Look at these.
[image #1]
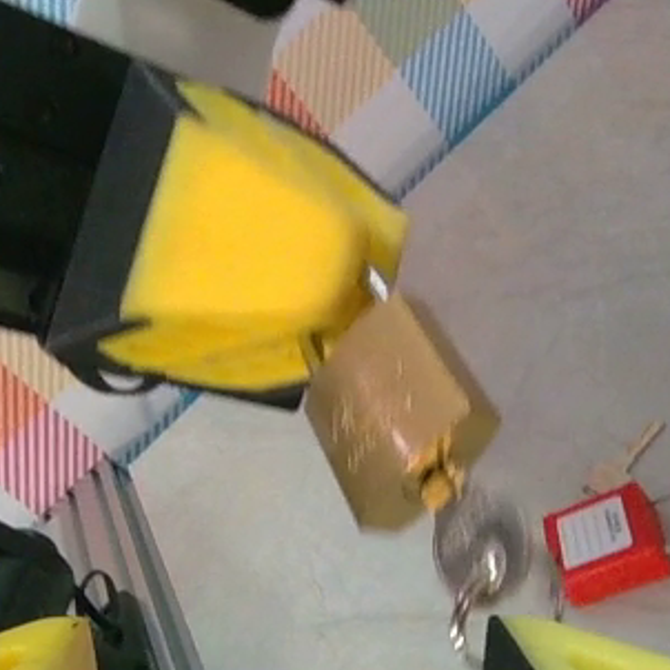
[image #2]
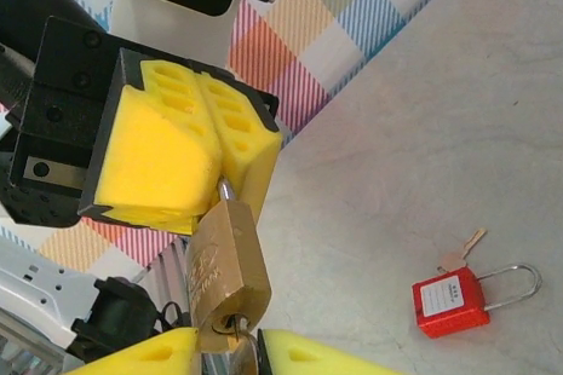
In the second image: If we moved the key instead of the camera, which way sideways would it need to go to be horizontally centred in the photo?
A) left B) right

A

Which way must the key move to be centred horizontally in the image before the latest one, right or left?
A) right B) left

B

